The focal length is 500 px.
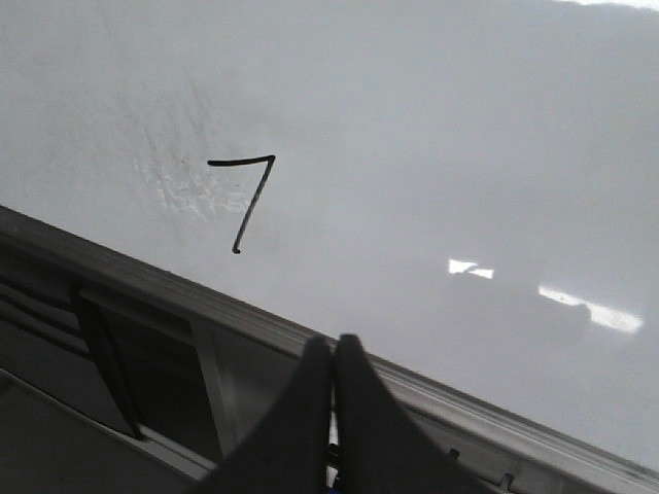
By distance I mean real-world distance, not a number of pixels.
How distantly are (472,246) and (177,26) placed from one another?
23.5 cm

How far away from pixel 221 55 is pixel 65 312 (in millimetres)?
336

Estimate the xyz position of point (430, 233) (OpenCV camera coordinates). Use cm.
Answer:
(5.3, -0.2, 27.4)

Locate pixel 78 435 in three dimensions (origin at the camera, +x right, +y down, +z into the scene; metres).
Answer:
(-0.573, 0.448, 1.143)

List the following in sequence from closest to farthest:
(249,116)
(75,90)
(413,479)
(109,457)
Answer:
(413,479), (249,116), (75,90), (109,457)

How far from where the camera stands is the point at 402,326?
27.9 centimetres

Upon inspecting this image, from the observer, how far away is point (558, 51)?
25.3cm

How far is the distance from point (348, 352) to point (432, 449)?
0.033 metres

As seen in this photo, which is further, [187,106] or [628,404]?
[187,106]

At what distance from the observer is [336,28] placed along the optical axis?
11.53 inches

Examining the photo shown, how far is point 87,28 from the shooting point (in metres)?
0.357

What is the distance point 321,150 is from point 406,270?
86mm

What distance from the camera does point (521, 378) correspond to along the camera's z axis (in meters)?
0.258

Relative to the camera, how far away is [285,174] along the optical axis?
0.305 meters

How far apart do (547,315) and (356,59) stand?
0.567ft

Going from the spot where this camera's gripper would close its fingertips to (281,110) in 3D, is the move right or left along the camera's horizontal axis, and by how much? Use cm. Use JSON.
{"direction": "left", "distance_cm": 3.2}

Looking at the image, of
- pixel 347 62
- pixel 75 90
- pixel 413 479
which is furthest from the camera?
pixel 75 90

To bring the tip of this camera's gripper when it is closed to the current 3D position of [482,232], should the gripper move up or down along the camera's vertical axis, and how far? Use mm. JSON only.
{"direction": "up", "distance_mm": 34}

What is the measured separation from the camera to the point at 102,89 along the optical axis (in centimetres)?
35.3

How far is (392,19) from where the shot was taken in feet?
0.924

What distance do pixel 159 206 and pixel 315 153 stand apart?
116 millimetres

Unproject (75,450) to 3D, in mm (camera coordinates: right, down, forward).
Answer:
(-567, 470, 1118)

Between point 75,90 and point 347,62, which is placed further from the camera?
point 75,90

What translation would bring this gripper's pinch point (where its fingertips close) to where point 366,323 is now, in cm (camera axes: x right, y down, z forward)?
(1.8, 1.8, 16.9)

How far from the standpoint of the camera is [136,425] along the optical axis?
0.655 metres

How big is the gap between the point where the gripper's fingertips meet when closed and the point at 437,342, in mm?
167

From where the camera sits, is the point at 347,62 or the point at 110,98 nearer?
the point at 347,62
